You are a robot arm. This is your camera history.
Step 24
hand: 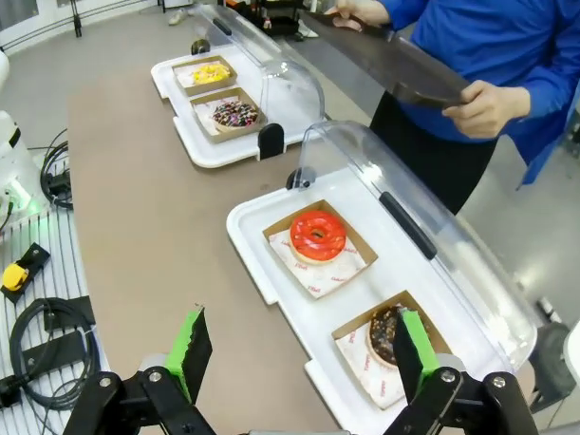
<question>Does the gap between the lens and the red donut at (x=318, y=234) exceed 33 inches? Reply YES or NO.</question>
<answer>NO.</answer>
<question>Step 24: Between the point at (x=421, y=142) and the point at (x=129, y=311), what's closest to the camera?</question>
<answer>The point at (x=129, y=311).</answer>
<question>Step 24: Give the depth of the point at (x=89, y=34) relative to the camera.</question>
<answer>112.5 inches.</answer>
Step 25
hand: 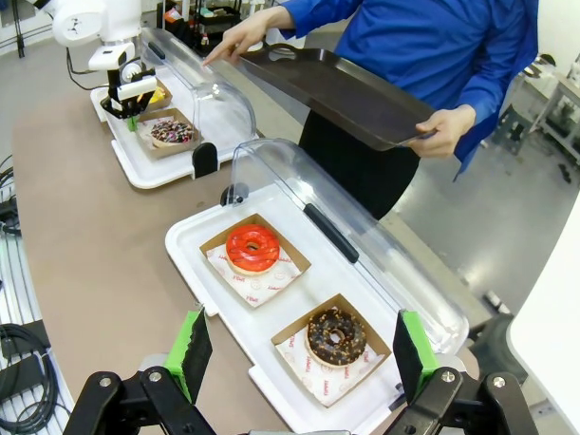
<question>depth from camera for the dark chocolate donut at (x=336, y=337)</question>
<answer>19.4 inches.</answer>
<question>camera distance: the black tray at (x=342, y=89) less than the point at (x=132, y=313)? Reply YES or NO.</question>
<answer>NO.</answer>
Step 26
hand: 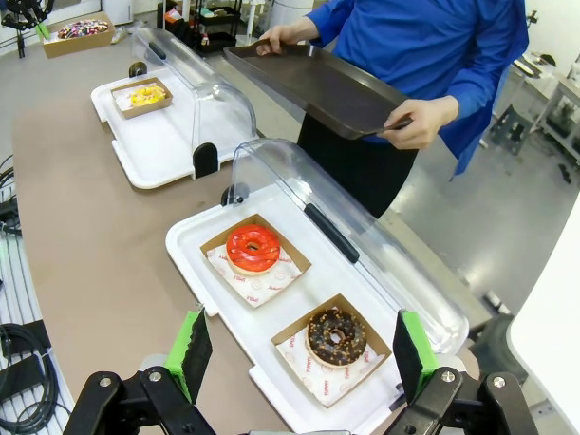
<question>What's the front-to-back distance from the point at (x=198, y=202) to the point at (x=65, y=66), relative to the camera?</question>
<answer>70.2 inches.</answer>
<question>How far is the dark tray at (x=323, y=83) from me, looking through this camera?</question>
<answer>26.3 inches.</answer>
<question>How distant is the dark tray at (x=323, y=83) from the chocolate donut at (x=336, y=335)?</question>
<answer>19.0 inches.</answer>
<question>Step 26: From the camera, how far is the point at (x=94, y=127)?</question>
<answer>29.4 inches.</answer>
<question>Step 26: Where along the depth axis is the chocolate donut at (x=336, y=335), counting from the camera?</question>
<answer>19.5 inches.</answer>
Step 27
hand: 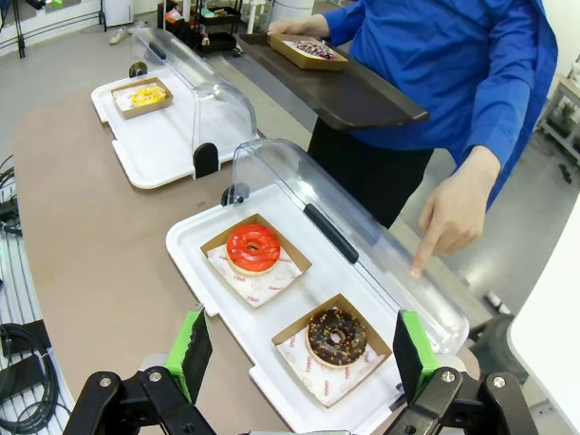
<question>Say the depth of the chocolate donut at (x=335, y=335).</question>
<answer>19.4 inches.</answer>
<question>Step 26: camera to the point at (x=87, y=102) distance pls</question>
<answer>31.8 inches.</answer>
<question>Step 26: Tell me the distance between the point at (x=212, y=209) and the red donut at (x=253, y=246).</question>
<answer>4.3 inches.</answer>
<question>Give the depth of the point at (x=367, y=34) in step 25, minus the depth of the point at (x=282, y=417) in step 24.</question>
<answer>11.2 inches.</answer>
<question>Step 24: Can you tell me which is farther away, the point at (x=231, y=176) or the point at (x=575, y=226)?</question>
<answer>The point at (x=575, y=226).</answer>
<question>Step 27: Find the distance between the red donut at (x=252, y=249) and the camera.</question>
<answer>22.3 inches.</answer>
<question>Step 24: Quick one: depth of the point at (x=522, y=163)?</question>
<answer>89.7 inches.</answer>
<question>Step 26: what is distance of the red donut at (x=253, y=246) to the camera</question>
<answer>22.4 inches.</answer>
